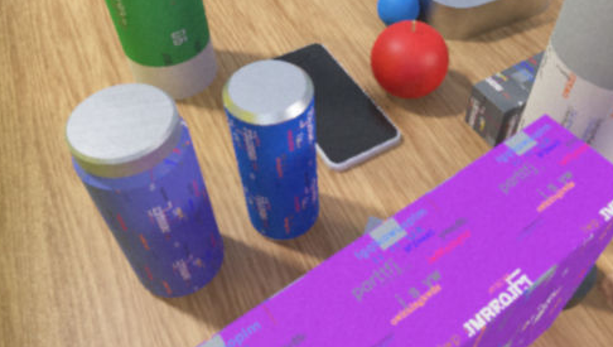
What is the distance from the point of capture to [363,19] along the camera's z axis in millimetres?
571

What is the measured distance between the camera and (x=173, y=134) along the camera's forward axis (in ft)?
0.956

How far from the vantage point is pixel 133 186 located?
11.46 inches

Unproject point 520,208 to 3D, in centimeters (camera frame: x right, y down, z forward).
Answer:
(9.4, 1.5, 23.9)

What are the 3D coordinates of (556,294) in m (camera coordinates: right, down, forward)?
(0.128, 0.062, 0.282)

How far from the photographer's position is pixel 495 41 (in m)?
0.542

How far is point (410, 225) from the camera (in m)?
0.237

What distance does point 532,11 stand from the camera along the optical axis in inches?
21.92

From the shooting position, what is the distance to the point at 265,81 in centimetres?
32.7

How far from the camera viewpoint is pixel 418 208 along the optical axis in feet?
0.794

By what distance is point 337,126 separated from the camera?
47.1cm

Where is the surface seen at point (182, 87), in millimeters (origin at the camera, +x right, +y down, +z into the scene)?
(-109, -77, 501)
